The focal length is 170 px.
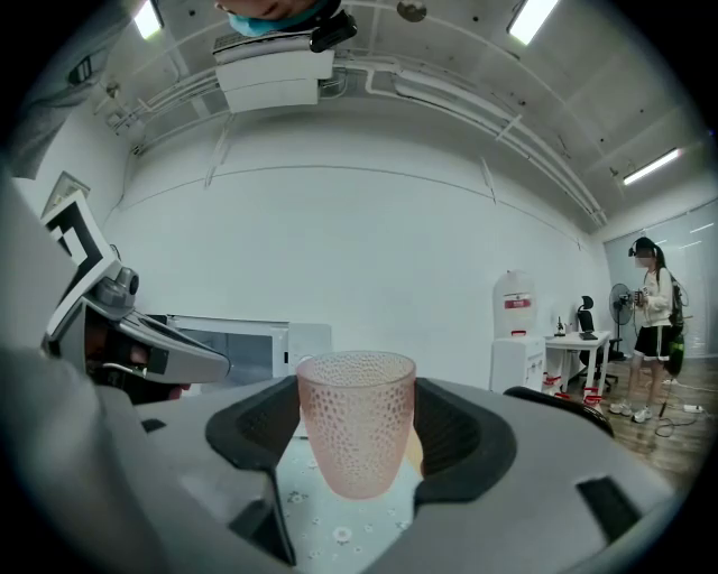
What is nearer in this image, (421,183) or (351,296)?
(351,296)

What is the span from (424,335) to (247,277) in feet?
3.73

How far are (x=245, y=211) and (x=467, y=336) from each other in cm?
174.0

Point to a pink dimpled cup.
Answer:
[356,436]

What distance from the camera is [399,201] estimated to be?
1111 mm

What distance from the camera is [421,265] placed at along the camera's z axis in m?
1.05

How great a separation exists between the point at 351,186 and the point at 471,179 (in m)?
1.18

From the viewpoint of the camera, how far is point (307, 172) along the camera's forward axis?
3.499 feet

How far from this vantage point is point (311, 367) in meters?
0.10

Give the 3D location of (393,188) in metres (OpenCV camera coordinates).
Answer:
(0.250, -0.756, 1.124)

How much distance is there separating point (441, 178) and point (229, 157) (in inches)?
72.41

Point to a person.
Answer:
[650,320]

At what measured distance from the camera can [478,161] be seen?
4.412 ft

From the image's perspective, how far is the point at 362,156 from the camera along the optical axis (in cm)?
114.6

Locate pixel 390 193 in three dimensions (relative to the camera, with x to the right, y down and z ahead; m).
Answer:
(0.229, -0.709, 1.114)

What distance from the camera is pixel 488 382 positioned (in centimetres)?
99.5

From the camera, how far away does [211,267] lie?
2.924 feet

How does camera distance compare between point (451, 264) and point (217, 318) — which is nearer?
point (217, 318)

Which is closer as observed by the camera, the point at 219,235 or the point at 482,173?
the point at 219,235
